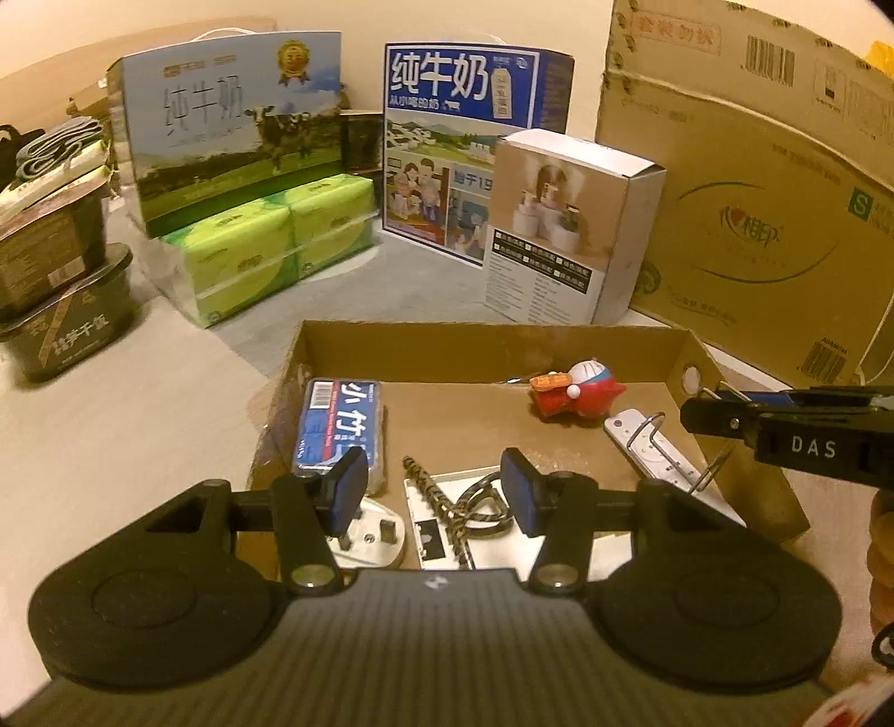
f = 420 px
Is the red toy closer to the left or right edge of the photo?
A: left B: right
B
If you counted objects on each side of the photo's vertical midline, which side's count, left or right, would include the red toy?
A: right B: left
A
